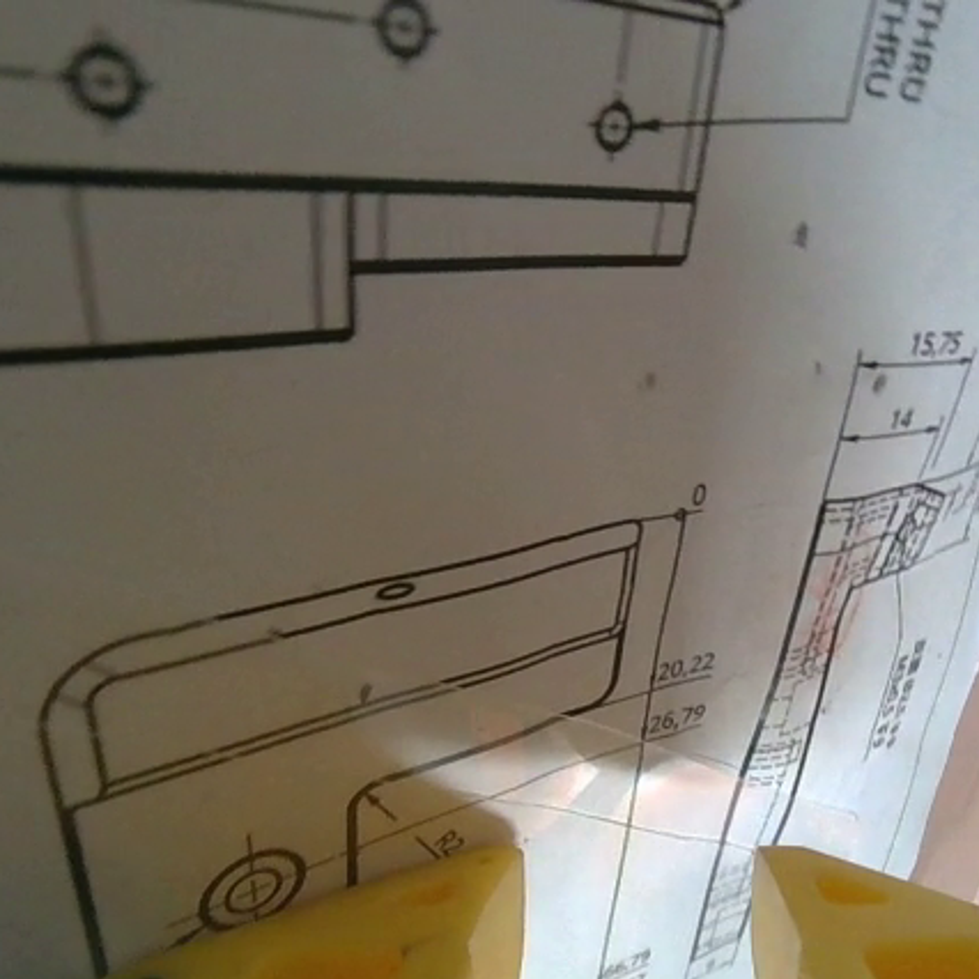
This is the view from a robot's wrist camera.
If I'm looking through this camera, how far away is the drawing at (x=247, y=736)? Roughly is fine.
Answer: 0.06 m or so.
